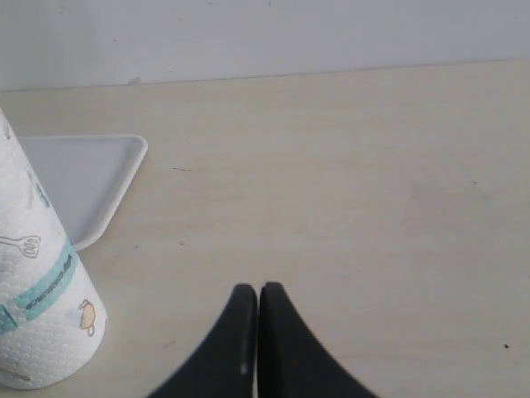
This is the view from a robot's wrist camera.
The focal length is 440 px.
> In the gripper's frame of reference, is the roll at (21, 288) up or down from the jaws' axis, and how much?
Down by 2.3 inches.
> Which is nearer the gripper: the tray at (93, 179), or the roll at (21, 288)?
The roll.
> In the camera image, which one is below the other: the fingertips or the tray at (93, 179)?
The fingertips.
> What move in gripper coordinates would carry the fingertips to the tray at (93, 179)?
Left by 6.7 inches, down by 2.9 inches and forward by 13.4 inches.
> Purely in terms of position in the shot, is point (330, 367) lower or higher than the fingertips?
Lower.
